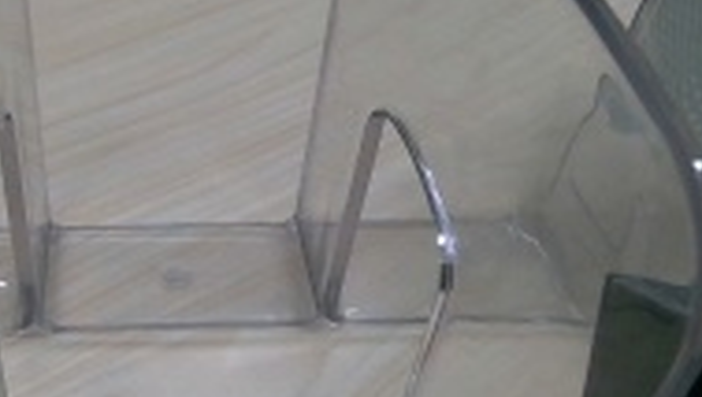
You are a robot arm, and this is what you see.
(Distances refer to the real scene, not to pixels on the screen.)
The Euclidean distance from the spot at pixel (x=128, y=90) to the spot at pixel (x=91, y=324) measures 0.119 metres.
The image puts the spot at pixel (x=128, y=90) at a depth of 0.304 metres.
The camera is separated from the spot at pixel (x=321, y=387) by 0.212 metres.
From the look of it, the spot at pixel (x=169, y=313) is 0.222 metres from the camera.
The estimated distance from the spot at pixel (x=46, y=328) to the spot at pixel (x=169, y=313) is 0.035 metres.
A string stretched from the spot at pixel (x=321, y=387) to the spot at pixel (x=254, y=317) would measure 0.029 metres.
